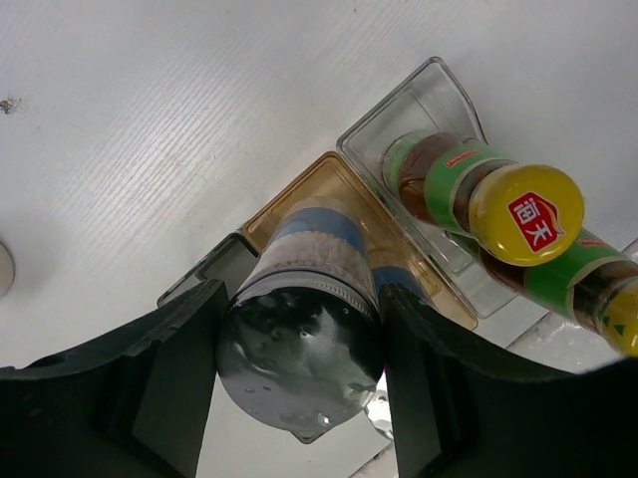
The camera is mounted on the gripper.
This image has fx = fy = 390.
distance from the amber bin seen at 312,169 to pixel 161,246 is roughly 15.7 cm
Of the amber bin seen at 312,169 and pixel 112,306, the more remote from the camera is pixel 112,306.
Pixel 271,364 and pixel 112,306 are 26.9 cm apart.
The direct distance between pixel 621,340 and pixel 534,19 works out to 24.3 cm.
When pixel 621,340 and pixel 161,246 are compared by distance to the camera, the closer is pixel 621,340.
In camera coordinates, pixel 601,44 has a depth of 27.7 cm.
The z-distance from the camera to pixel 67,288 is 33.4 cm.
